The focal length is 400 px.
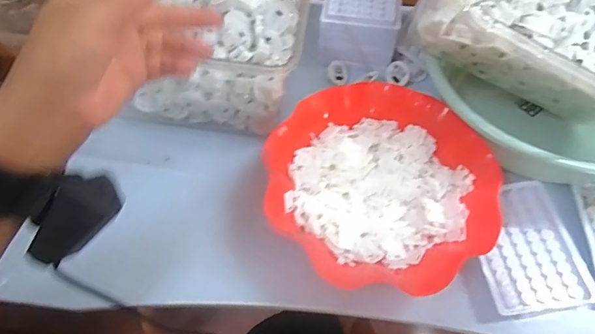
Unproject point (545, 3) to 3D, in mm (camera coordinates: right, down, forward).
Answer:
(213, -141, 346)

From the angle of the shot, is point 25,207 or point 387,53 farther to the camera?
point 387,53

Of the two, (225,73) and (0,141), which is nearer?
(0,141)

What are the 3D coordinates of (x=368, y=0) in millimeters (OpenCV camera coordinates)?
(90, -209, 506)

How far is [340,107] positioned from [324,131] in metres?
0.032

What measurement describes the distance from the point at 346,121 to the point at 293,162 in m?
0.086

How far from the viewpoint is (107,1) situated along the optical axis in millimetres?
249

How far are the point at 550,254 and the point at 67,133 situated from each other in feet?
1.432

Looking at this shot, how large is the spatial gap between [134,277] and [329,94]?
0.282 metres

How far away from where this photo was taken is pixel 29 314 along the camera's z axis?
38.74 inches

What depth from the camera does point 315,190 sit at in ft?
1.349

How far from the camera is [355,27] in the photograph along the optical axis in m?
0.495

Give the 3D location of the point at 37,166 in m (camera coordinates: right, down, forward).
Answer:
(-0.158, 0.000, 0.244)

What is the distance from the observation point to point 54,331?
104.2cm

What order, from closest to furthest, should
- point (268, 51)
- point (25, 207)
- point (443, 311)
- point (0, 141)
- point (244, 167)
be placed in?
1. point (0, 141)
2. point (25, 207)
3. point (443, 311)
4. point (268, 51)
5. point (244, 167)

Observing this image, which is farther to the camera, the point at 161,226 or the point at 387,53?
the point at 387,53

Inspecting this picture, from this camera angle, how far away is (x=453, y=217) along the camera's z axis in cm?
39.5

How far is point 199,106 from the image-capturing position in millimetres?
447

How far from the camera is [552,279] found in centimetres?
38.7

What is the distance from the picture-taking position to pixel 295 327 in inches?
26.19

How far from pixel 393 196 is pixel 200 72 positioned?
0.239m

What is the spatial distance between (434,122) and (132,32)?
1.024 ft

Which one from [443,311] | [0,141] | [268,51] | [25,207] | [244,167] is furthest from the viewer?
[244,167]
